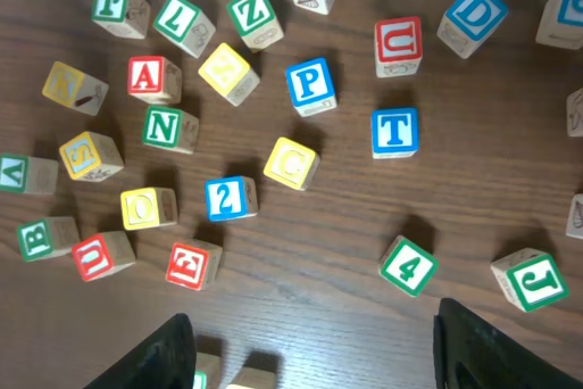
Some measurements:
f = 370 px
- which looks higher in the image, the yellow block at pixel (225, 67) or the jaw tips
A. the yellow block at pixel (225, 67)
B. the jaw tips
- A.
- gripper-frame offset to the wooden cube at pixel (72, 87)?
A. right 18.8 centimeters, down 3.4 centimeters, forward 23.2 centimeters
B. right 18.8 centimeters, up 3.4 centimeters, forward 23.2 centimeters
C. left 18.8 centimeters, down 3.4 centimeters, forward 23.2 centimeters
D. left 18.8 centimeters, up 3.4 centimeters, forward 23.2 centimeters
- D.
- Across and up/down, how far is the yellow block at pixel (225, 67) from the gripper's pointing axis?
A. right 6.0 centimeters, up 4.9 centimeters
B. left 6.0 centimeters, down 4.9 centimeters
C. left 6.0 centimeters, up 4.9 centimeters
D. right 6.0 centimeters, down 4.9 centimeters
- C.
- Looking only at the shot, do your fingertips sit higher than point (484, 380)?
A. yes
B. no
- A.
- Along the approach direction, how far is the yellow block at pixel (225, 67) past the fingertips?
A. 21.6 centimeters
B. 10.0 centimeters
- A.
